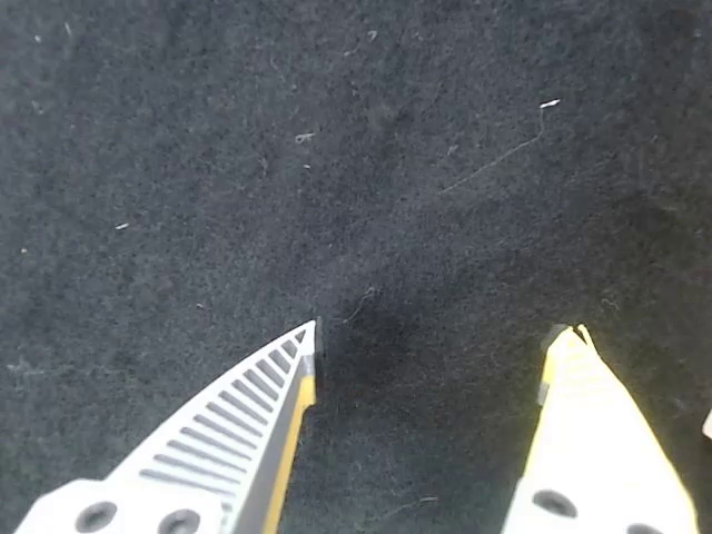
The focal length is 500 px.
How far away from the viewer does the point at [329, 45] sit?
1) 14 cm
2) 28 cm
1
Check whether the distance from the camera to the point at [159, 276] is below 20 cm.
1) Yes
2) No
1
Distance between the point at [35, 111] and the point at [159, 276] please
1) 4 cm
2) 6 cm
2
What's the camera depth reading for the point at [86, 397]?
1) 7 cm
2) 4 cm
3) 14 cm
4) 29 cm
3
